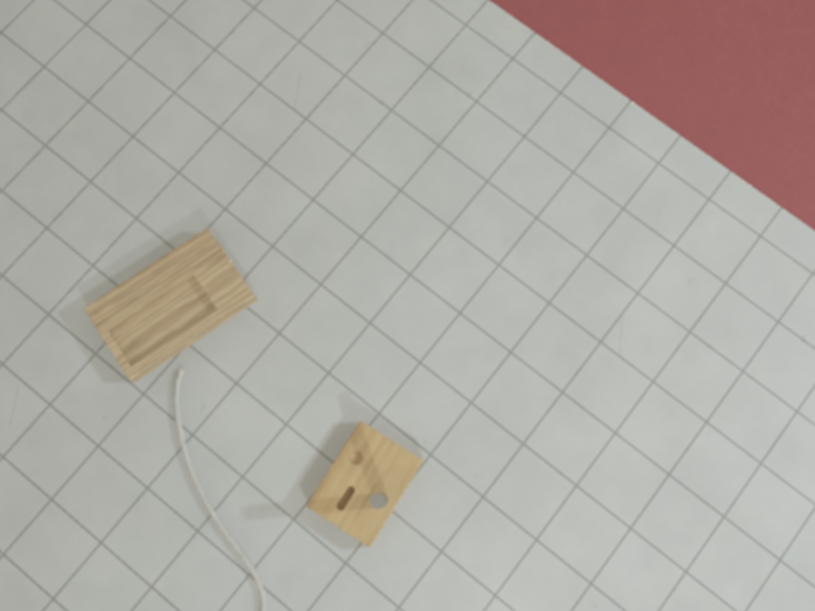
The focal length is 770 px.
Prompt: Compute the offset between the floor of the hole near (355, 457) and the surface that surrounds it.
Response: Approx. 4 mm

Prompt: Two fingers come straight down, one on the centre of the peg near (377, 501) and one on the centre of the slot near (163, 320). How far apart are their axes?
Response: Approx. 206 mm

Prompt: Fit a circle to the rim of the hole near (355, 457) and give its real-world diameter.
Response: Approx. 10 mm

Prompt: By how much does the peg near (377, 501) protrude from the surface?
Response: Approx. 43 mm

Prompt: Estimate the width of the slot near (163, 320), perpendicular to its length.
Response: Approx. 32 mm

